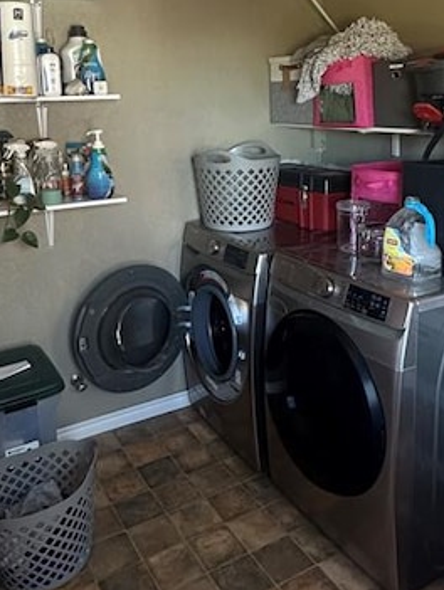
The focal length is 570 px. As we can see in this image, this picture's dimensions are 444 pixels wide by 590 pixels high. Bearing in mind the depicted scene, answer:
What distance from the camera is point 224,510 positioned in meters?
2.32

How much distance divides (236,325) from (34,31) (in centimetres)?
133

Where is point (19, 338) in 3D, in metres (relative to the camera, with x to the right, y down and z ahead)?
(-0.85, 0.15, 2.45)

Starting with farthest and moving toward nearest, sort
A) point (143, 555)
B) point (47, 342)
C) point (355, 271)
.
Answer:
point (47, 342) > point (143, 555) > point (355, 271)

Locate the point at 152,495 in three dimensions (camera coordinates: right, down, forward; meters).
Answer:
(-0.27, 0.74, 2.41)

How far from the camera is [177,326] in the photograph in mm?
2671

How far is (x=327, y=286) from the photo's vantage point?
1831 mm

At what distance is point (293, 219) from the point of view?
2.50 meters

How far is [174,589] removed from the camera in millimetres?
2012

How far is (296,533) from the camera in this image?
7.23ft

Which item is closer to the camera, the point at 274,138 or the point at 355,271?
the point at 355,271

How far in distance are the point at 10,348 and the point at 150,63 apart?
135 centimetres

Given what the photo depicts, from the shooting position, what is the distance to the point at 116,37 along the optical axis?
2255 millimetres

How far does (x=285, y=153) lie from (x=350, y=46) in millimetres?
798

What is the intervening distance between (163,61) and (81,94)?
521 millimetres

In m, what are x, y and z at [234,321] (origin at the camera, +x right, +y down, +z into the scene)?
(0.05, 0.08, 2.27)

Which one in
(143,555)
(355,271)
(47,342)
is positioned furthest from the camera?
(47,342)

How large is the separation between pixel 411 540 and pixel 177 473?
101 centimetres

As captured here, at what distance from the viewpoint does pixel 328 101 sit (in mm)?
2348

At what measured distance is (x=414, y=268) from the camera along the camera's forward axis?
67.7 inches

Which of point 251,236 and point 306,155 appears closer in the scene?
point 251,236

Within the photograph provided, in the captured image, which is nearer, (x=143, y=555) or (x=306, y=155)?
(x=143, y=555)

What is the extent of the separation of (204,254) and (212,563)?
1127mm
